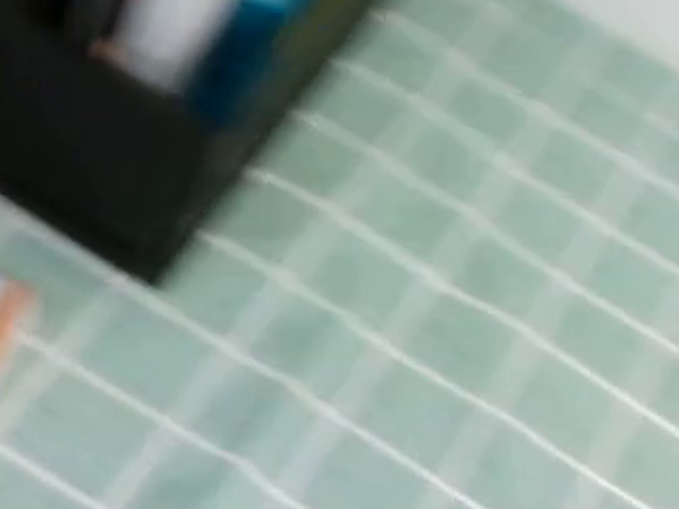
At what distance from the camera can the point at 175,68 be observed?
1.416 feet

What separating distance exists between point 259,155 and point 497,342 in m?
0.116

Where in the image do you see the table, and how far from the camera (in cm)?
[523, 427], 46.3 cm

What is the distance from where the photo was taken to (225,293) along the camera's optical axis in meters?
0.457

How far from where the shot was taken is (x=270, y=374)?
1.451ft

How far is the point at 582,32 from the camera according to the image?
23.55 inches

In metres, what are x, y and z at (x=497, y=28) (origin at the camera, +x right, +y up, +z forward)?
(0.071, 0.102, 0.584)

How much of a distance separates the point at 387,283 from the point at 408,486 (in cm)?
8.6

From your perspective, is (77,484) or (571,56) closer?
(77,484)

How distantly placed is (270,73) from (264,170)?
0.080 metres

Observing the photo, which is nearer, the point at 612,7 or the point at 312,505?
the point at 312,505

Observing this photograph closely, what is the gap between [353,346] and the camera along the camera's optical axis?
46.1 centimetres

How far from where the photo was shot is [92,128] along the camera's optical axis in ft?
1.330

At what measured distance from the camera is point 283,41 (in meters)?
0.431

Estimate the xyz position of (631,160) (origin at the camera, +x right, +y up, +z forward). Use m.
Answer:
(0.127, 0.041, 0.563)

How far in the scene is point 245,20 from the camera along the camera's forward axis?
0.436 meters

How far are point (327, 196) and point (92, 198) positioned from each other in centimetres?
10.5

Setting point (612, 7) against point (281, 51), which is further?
point (612, 7)
